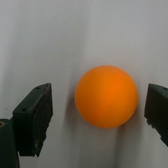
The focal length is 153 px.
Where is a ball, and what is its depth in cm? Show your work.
Pixel: (106, 95)
Edge pixels: (106, 65), (106, 128)
Size in the image = 128 - 65 = 63 px
Actual size ≈ 3.8 cm
Distance from the camera = focal length * actual size / size in the image = 153 * 3.8 / 63 = 9.2 cm
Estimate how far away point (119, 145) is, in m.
0.115
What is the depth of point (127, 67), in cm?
12.2
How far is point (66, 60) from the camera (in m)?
0.128
